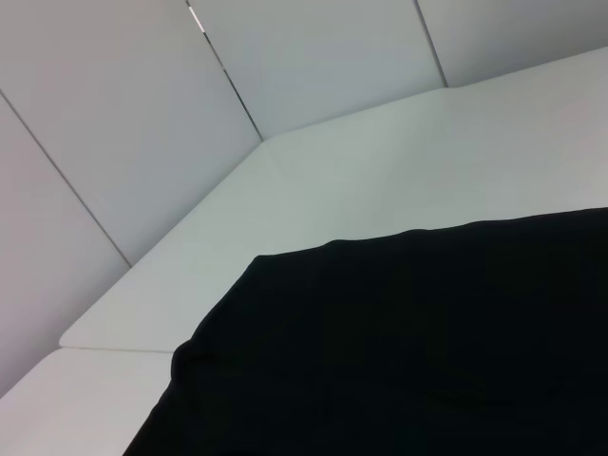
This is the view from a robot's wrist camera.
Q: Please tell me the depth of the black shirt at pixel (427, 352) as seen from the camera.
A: 44.4cm
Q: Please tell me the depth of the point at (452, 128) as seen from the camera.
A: 78.3cm
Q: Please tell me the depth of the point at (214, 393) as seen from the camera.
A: 52.8cm
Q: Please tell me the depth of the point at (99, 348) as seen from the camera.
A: 73.1cm
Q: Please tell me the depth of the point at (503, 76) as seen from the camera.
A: 85.3cm
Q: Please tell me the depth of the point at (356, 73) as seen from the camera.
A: 98.0cm
